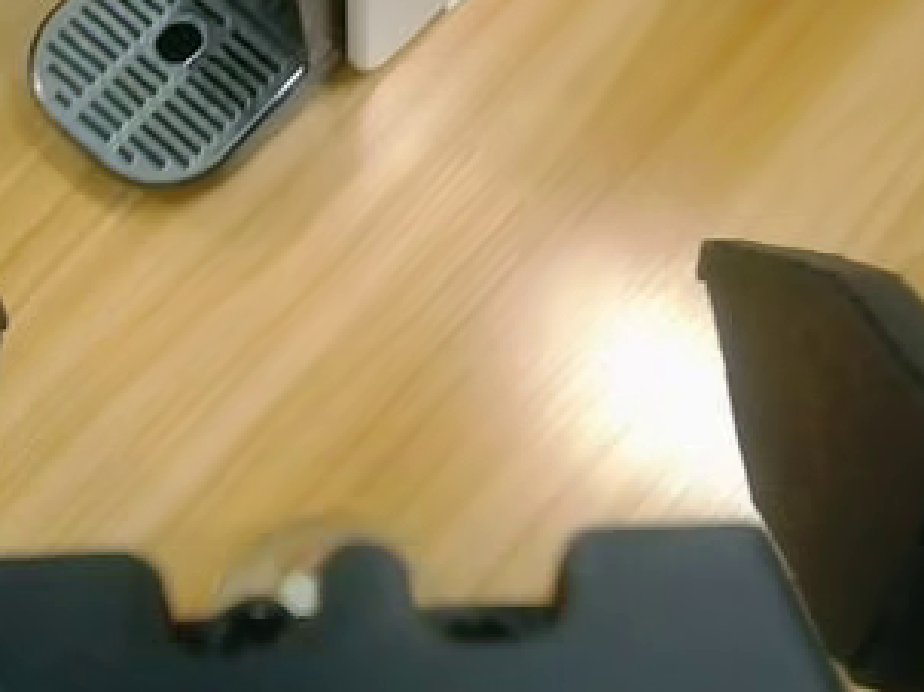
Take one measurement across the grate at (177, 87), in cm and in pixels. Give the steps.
Real size ≈ 8.4 cm
Edges: (64, 2), (247, 139)
Size in the image = √((247 − 64)² + (139 − 2)²) = 229 px
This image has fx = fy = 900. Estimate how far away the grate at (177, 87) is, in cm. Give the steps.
Depth = focal length × real size / size in the image = 900 × 8.4 / 229 = 33.0 cm
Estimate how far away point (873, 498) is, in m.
0.084
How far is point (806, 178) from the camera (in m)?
0.346
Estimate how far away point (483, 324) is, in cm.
33.6
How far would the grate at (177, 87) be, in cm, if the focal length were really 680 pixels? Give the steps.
Depth = focal length × real size / size in the image = 680 × 8.4 / 229 = 24.9 cm
